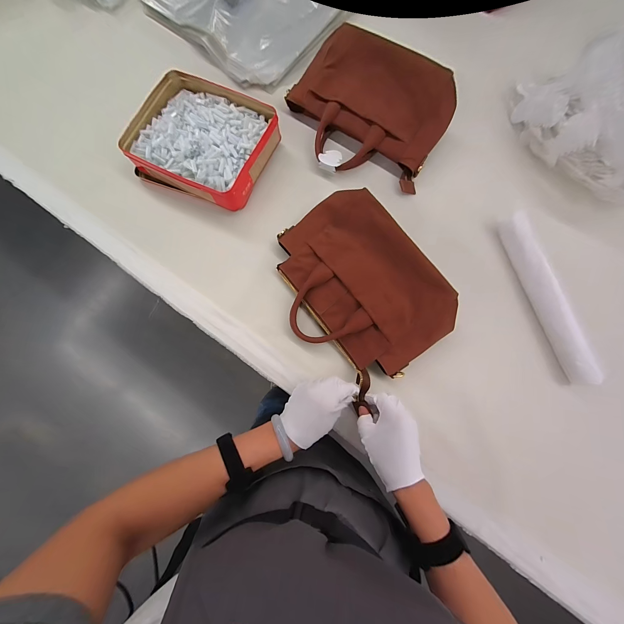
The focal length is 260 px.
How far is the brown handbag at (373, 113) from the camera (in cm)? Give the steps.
Endpoints: (303, 72), (438, 141)
Physical span ≈ 29.2 cm
Apparent span = √((438 − 303)² + (141 − 72)²) = 152 px
Distance from the camera = focal length × physical span / apparent span = 260 × 29.2 / 152 = 49.9 cm
